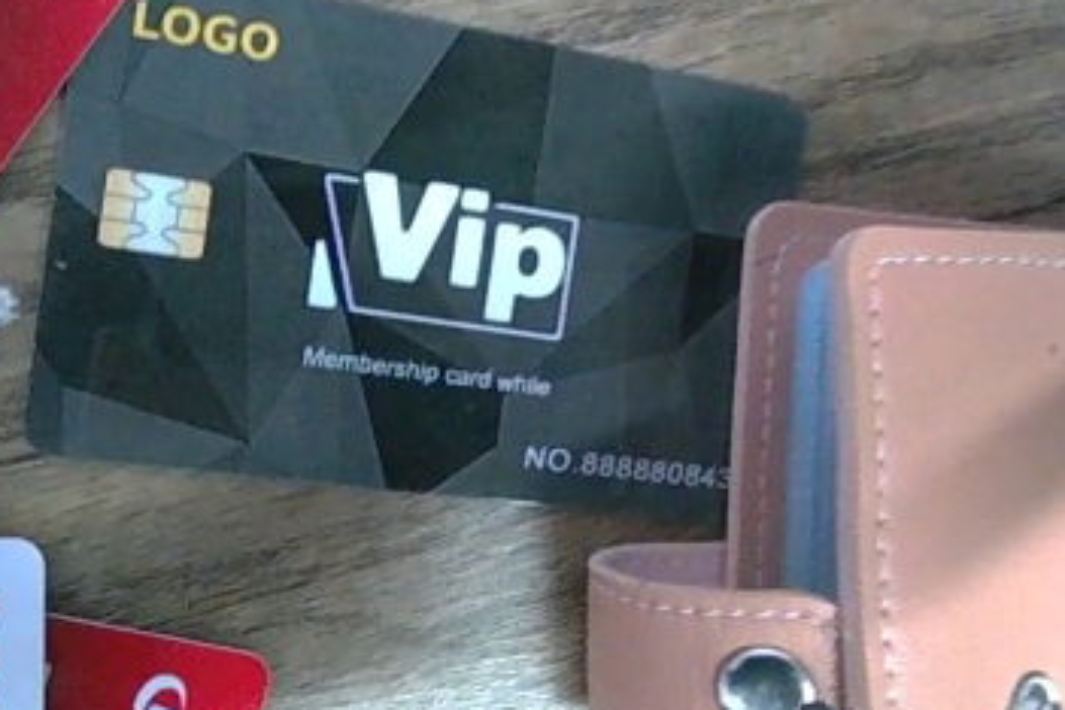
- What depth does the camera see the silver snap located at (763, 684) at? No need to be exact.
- 12 centimeters.
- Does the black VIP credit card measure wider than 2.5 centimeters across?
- Yes.
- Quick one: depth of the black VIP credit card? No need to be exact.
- 14 centimeters.
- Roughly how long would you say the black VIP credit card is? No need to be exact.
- 8 centimeters.
